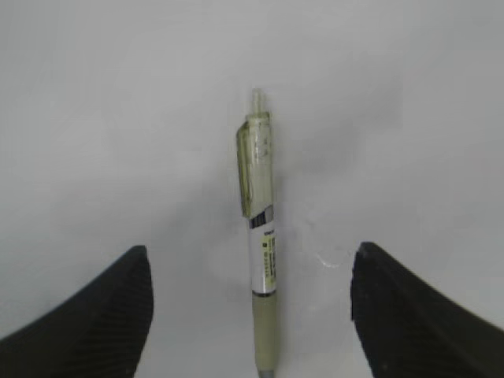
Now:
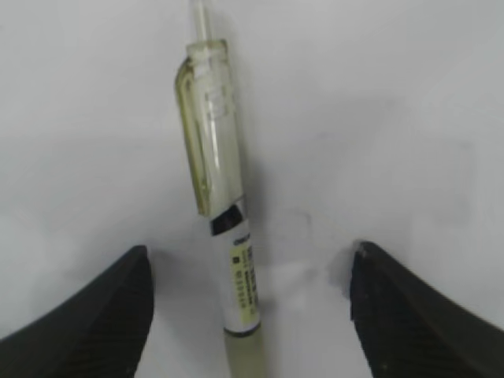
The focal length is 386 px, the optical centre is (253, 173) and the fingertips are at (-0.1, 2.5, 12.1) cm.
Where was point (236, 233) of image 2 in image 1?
[266, 228]
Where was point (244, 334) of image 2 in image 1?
[265, 295]
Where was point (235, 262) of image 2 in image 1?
[264, 246]
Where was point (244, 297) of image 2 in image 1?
[268, 270]
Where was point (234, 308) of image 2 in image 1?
[260, 276]
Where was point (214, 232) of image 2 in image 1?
[252, 226]
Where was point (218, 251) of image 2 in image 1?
[253, 238]
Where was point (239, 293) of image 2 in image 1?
[265, 266]
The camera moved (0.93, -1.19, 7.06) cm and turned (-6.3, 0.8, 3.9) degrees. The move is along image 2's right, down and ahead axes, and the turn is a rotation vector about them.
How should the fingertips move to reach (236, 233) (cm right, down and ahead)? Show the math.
Match in image 1: (266, 228)
Lens distortion: small
Without the rotation = (266, 228) rotated by (6.3, -0.8, -3.9) degrees = (263, 184)
Shift in y = 184 - 233 = -49 px
Pixels from centre = 184 - 173 = 11 px
Depth = (focal length * move down - pixels from centre * move ahead) / shift = (386 * (-1.19) - 11 * 7.06) / (-49) = (-459.34 - 77.66) / (-49) = -537 / (-49) = 11.0 cm
Right of the camera = (x - centre x) * depth / focal length = (236 - 253) * 11.0 / 386 = -0.5 cm
Down from the camera = (y - centre y) * depth / focal length = (233 - 173) * 11.0 / 386 = 1.7 cm
Offset = (right, down, depth) - fingertips = (-0.5, 1.7, 11.0) - (-0.1, 2.5, 12.1) = (-0.4, -0.8, -1.1) cm
Between the fingers? maybe
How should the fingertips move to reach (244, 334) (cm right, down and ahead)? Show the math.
Match in image 1: (265, 295)
Lens distortion: small
Without the rotation = (265, 295) rotated by (6.3, -0.8, -3.9) degrees = (266, 249)
Shift in y = 249 - 334 = -85 px
Pixels from centre = 249 - 173 = 76 px
Depth = (focal length * move down - pixels from centre * move ahead) / shift = (386 * (-1.19) - 76 * 7.06) / (-85) = (-459.34 - 536.56) / (-85) = -995.9 / (-85) = 11.7 cm
Right of the camera = (x - centre x) * depth / focal length = (244 - 253) * 11.7 / 386 = -0.3 cm
Down from the camera = (y - centre y) * depth / focal length = (334 - 173) * 11.7 / 386 = 4.9 cm
Offset = (right, down, depth) - fingertips = (-0.3, 4.9, 11.7) - (-0.1, 2.5, 12.1) = (-0.2, 2.4, -0.4) cm
Between the fingers? no
